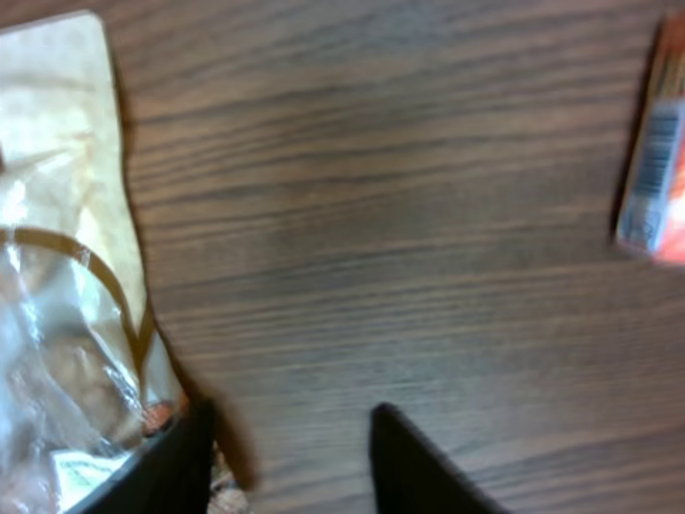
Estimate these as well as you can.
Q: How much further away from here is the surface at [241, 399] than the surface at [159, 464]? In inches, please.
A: 5.3
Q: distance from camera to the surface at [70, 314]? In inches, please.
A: 6.6
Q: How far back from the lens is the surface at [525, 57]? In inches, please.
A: 6.3
